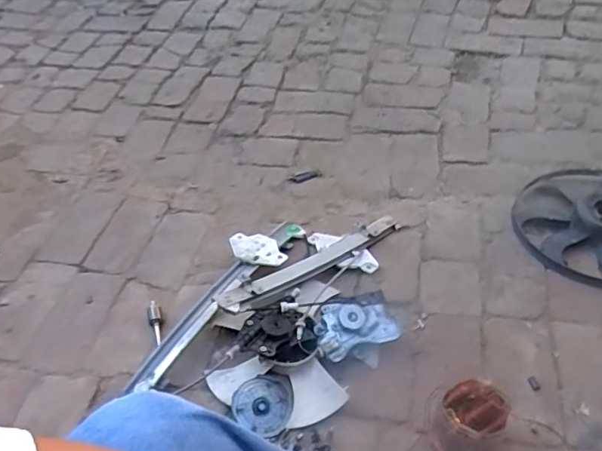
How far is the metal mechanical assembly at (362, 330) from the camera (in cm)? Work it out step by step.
Edge pixels: (314, 331), (400, 331)
Actual size ≈ 15.0 cm
Size in pixels = 400 − 314 = 86 px
Focal length ≈ 540 px
Depth = focal length × actual size / size in pixels = 540 × 15.0 / 86 = 94.2 cm
